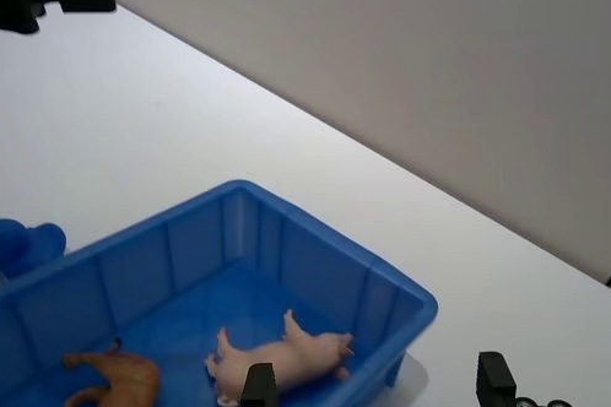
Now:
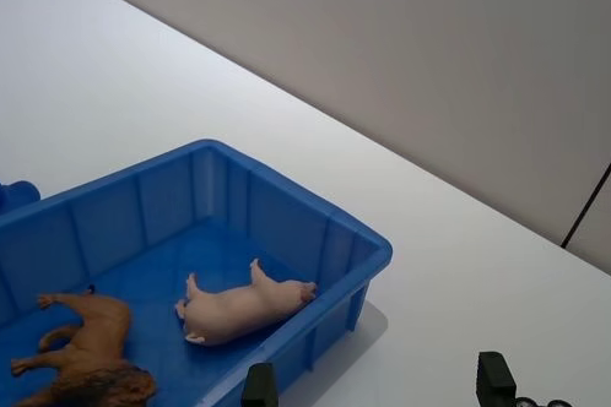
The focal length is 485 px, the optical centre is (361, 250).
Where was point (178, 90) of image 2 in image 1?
[205, 117]
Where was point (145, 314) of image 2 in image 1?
[174, 370]
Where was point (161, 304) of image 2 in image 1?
[190, 359]
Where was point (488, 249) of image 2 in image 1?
[531, 290]
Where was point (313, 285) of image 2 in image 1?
[349, 336]
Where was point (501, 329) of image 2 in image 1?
[550, 382]
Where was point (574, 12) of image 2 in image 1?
out of view
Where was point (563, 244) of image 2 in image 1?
[609, 283]
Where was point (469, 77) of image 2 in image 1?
[509, 107]
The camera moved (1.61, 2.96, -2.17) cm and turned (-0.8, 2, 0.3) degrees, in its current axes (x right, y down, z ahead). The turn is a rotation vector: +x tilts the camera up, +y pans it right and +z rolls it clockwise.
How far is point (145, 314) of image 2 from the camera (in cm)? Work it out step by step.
Match in image 1: (174, 370)
Lens distortion: small
Without the rotation = (174, 370) rotated by (0.8, -2, -0.3) degrees = (156, 366)
Parallax in y = 366 − 314 = 52 px
Pixels from centre = 366 − 250 = 116 px
Depth = (focal length × move down − pixels from centre × move ahead) / parallax = (485 × 2.96 − 116 × (-2.17)) / 52 = (1435.6 − (-251.72)) / 52 = 1687.32 / 52 = 32.4 cm
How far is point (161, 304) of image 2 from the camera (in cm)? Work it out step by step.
Match in image 1: (190, 359)
Lens distortion: small
Without the rotation = (190, 359) rotated by (0.8, -2, -0.3) degrees = (172, 354)
Parallax in y = 354 − 304 = 50 px
Pixels from centre = 354 − 250 = 104 px
Depth = (focal length × move down − pixels from centre × move ahead) / parallax = (485 × 2.96 − 104 × (-2.17)) / 50 = (1435.6 − (-225.68)) / 50 = 1661.28 / 50 = 33.2 cm
